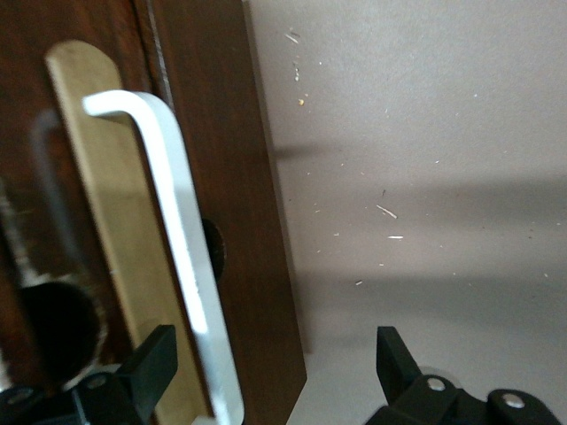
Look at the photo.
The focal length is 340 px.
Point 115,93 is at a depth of 12.5 centimeters.
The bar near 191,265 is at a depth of 13.5 centimeters.
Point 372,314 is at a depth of 28.2 centimeters.
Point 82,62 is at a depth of 12.8 centimeters.
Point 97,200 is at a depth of 13.0 centimeters.
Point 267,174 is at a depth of 26.4 centimeters.
